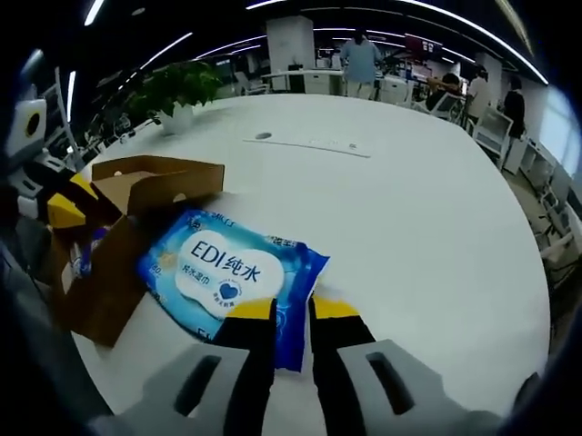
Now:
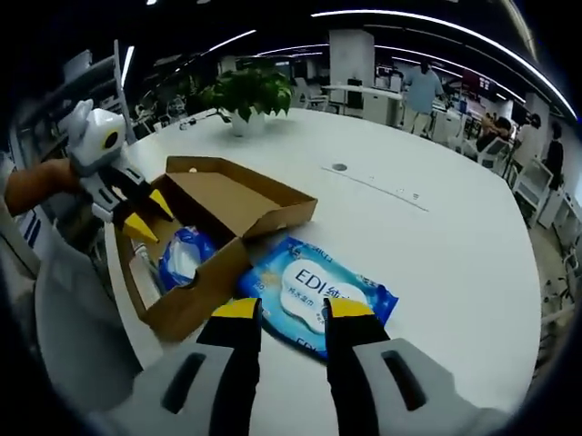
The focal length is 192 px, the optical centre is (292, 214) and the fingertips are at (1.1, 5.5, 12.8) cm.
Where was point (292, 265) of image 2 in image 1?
[190, 239]
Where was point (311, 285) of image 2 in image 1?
[207, 258]
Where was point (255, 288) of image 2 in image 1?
[151, 272]
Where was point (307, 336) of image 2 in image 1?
[208, 323]
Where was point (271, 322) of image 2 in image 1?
[169, 309]
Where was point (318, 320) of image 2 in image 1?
[216, 301]
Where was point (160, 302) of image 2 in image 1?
[67, 298]
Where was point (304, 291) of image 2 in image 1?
[199, 266]
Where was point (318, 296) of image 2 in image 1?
[216, 270]
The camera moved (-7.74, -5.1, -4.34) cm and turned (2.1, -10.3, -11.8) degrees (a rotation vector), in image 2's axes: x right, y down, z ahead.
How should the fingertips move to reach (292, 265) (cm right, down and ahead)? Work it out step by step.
Same point in image 1: (190, 239)
Lens distortion: too large to triangulate
Depth: about 23.8 cm
Right of the camera: about 0.0 cm
Down from the camera: about 6.5 cm
Offset = (right, down, depth) - fingertips = (0.0, 6.5, 23.8) - (1.1, 5.5, 12.8) = (-1.1, 1.0, 11.0) cm
If I closed now, would that point be between the fingertips? no
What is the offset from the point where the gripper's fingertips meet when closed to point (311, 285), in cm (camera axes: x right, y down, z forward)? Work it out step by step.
Same point in image 1: (207, 258)
Lens distortion: too large to triangulate
Depth: about 21.6 cm
Right of the camera: about 2.3 cm
Down from the camera: about 8.4 cm
Offset = (right, down, depth) - fingertips = (2.3, 8.4, 21.6) - (1.1, 5.5, 12.8) = (1.2, 2.9, 8.8) cm
If I closed now, would that point be between the fingertips? no
